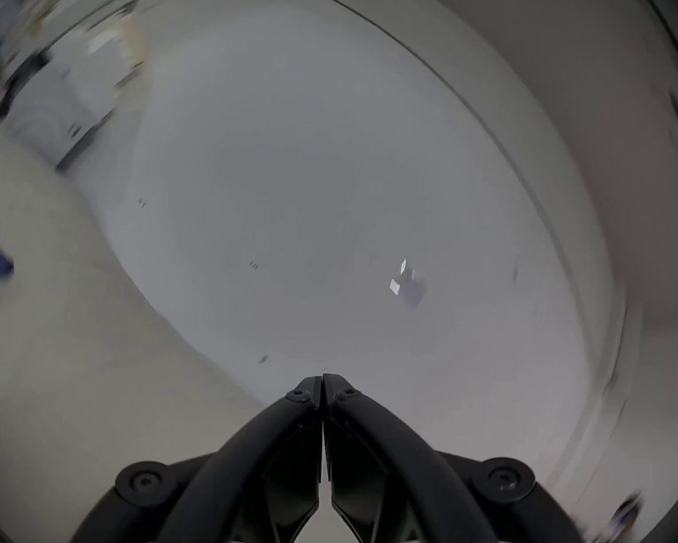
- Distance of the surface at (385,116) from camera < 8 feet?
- Yes.
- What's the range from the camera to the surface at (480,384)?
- 5.1 feet.
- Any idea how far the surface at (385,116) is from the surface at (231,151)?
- 3.3 feet.
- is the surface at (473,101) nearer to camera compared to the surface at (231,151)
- No.
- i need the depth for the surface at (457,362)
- 4.8 feet.
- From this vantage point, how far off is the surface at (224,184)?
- 3.6 feet.
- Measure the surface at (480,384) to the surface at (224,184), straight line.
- 6.8 feet.
